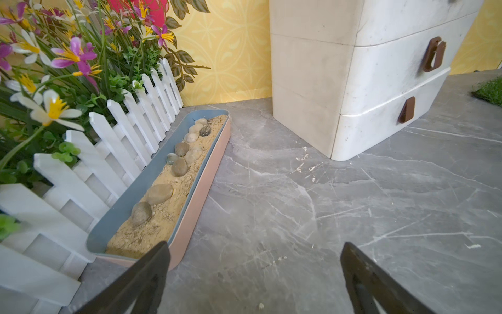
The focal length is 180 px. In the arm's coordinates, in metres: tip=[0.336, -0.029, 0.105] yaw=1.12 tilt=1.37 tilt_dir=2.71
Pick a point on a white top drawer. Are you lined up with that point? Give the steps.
White top drawer: at (391, 18)
Spot straight below the gripper: (262, 306)
Offset right in the image: about 0.147 m
Offset up in the image: about 0.171 m
Image right, in the arm's axes = (cos(yaw), sin(yaw)) = (cos(1.12), sin(1.12)) = (0.436, 0.900)
Image up, in the arm's axes = (-sin(yaw), cos(yaw)) = (-0.900, 0.436)
Move = offset right * image right + offset up * image up = 0.147 * (0.436, 0.900) + 0.171 * (-0.900, 0.436) = (-0.090, 0.207) m
New position = tip + move = (0.336, -0.029) + (-0.090, 0.207) = (0.246, 0.178) m
Length of the move = sqrt((-0.090)^2 + 0.207^2) = 0.226 m
Lined up (within 0.02 m)? 0.226 >= 0.02, so no
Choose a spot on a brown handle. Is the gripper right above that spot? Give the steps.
Brown handle: at (436, 48)
Spot straight below the gripper: (262, 306)
Offset right in the image: about 0.245 m
Offset up in the image: about 0.213 m
Image right, in the arm's axes = (cos(yaw), sin(yaw)) = (cos(1.12), sin(1.12)) = (0.436, 0.900)
Image up, in the arm's axes = (-sin(yaw), cos(yaw)) = (-0.900, 0.436)
Move = offset right * image right + offset up * image up = 0.245 * (0.436, 0.900) + 0.213 * (-0.900, 0.436) = (-0.085, 0.313) m
New position = tip + move = (0.336, -0.029) + (-0.085, 0.313) = (0.251, 0.284) m
Length of the move = sqrt((-0.085)^2 + 0.313^2) = 0.324 m
Lined up (within 0.02 m)? 0.324 >= 0.02, so no
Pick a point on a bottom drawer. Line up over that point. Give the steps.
Bottom drawer: at (365, 129)
Spot straight below the gripper: (262, 306)
Offset right in the image: about 0.161 m
Offset up in the image: about 0.175 m
Image right, in the arm's axes = (cos(yaw), sin(yaw)) = (cos(1.12), sin(1.12)) = (0.436, 0.900)
Image up, in the arm's axes = (-sin(yaw), cos(yaw)) = (-0.900, 0.436)
Move = offset right * image right + offset up * image up = 0.161 * (0.436, 0.900) + 0.175 * (-0.900, 0.436) = (-0.087, 0.221) m
New position = tip + move = (0.336, -0.029) + (-0.087, 0.221) = (0.249, 0.192) m
Length of the move = sqrt((-0.087)^2 + 0.221^2) = 0.238 m
Already lined up (within 0.02 m)? 0.238 >= 0.02, so no
